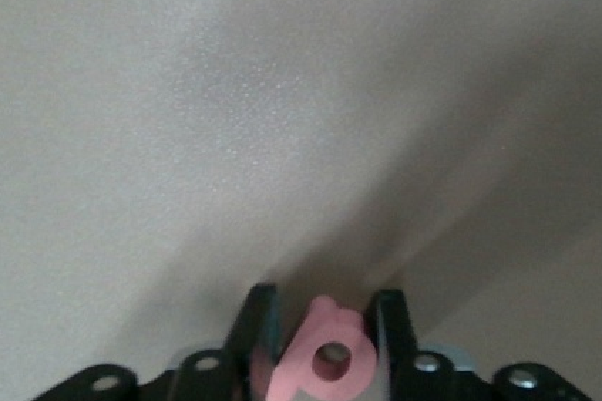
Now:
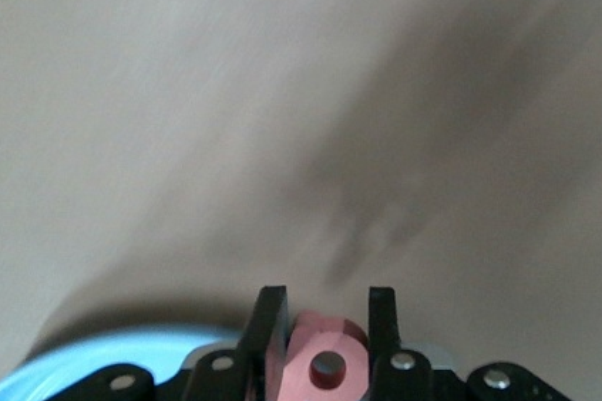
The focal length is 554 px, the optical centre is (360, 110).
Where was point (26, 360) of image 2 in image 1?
out of view
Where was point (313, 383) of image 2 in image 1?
moved
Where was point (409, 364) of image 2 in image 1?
on the gripper
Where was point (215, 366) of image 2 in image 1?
on the gripper
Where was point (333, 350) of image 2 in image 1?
moved
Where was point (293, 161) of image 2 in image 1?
out of view
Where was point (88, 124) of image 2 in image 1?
out of view
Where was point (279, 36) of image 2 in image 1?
out of view
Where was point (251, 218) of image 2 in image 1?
out of view
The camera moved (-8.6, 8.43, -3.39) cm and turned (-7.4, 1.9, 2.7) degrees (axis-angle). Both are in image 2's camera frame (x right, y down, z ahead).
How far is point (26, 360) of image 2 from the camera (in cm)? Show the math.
Same point in image 1: out of view, so can't triangulate
Estimated depth ≈ 23.6 cm
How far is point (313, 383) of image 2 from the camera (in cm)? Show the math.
Same point in image 1: it moved, so can't triangulate
Estimated depth ≈ 15.3 cm
